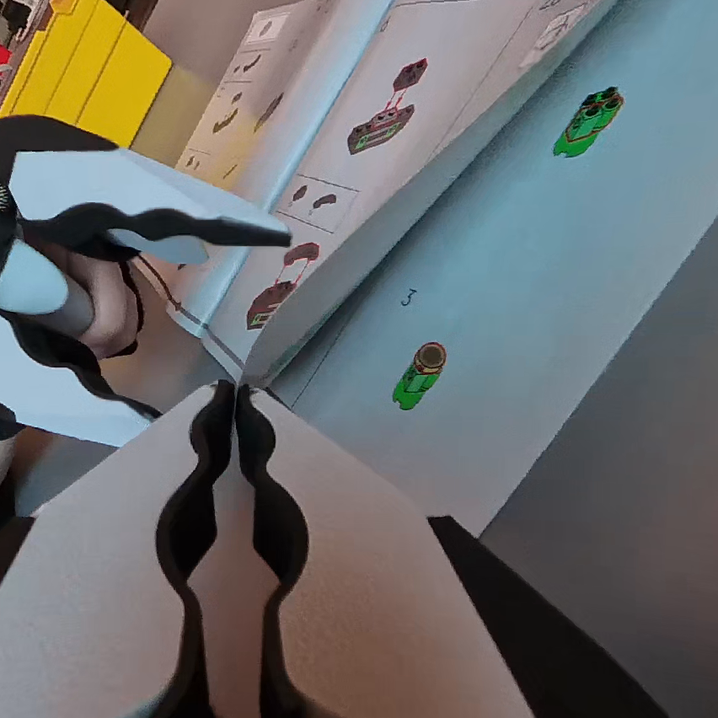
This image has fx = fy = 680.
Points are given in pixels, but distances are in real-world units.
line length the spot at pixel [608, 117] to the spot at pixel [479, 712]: 15.7 cm
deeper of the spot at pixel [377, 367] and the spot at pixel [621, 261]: The spot at pixel [377, 367]
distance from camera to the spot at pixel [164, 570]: 8.1 cm
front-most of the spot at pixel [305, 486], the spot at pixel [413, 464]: The spot at pixel [305, 486]
